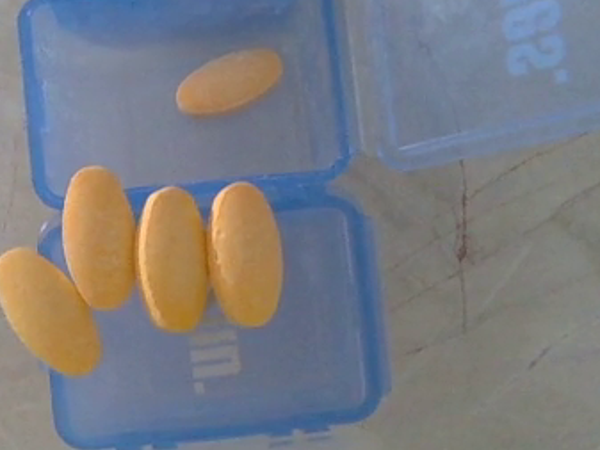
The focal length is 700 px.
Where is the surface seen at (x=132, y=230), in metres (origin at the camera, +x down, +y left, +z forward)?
(0.001, 0.019, 0.079)

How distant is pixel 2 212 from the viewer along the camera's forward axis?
0.13 metres

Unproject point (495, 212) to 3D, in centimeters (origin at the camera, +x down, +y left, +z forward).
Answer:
(-0.2, -3.3, 12.6)

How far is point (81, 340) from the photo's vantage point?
0.245 ft

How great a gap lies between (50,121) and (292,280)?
37 mm

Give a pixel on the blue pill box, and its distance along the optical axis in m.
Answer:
(189,100), 0.089 m

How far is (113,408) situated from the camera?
77 millimetres

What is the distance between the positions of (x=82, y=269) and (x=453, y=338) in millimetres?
76

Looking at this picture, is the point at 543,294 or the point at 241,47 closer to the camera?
the point at 241,47

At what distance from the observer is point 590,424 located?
132 millimetres

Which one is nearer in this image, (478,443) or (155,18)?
(155,18)

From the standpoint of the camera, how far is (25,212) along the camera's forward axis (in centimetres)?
12.8

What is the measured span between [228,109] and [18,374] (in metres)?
0.08

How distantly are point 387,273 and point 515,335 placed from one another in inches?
0.99

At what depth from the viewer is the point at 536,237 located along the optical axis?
0.415 feet

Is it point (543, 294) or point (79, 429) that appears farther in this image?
point (543, 294)

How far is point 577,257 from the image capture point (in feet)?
0.42

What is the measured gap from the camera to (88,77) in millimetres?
89
